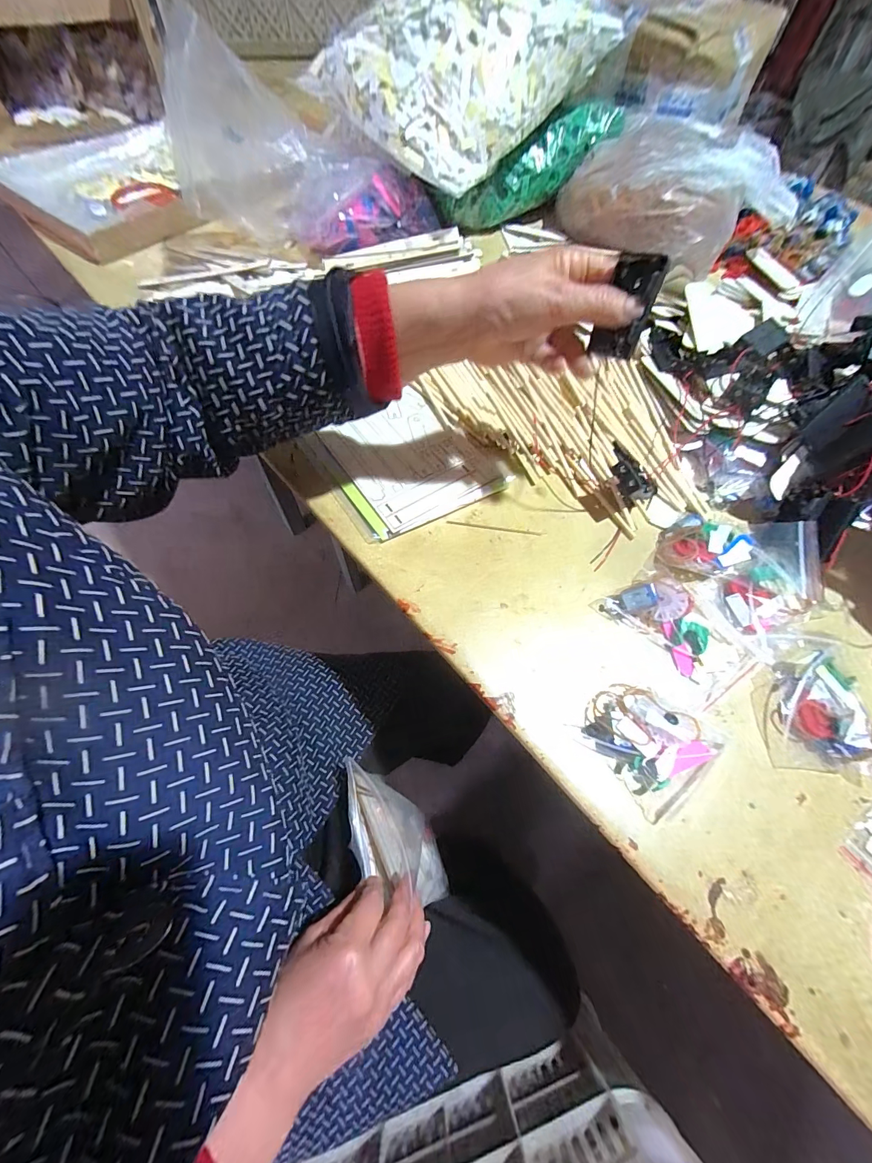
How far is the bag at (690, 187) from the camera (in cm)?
57.8
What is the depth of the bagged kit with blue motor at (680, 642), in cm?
32.4
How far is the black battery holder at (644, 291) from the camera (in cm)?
26.3
